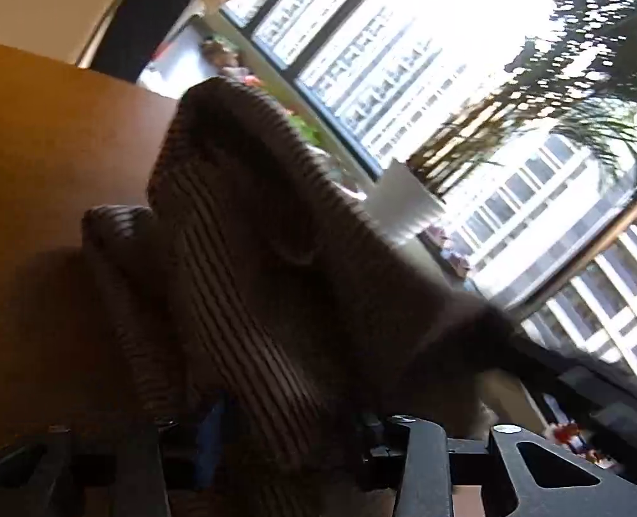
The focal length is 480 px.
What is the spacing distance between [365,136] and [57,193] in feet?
8.393

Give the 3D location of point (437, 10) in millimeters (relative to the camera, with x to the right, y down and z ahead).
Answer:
(687, -1390, 2359)

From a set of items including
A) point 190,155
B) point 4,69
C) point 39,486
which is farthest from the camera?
point 4,69

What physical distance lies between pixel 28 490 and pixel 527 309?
6.880ft

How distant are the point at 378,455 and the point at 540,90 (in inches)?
76.33

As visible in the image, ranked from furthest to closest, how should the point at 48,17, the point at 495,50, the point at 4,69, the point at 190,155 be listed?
the point at 495,50 > the point at 48,17 > the point at 4,69 > the point at 190,155

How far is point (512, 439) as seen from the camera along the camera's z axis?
89mm

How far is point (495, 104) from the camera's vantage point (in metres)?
1.756

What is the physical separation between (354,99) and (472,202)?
0.996 metres

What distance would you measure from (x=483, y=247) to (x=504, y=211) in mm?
194

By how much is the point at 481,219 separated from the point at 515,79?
688 mm

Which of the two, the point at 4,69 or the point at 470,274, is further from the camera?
the point at 470,274

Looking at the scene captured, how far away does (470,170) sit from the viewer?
5.952 feet

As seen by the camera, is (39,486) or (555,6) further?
(555,6)

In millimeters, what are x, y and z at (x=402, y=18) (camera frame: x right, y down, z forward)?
(504, -1393, 2495)

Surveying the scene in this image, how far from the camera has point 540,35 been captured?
1.765 meters

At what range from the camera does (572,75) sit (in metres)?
1.627

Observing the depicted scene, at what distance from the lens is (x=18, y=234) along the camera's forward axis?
0.185 metres

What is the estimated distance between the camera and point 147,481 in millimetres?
73

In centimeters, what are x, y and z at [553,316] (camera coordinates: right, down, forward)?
(106.1, 24.8, 195.3)

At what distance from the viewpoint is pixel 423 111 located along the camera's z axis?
8.021 ft

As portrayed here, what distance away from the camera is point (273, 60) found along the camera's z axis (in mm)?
3043

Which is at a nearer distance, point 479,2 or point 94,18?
point 94,18
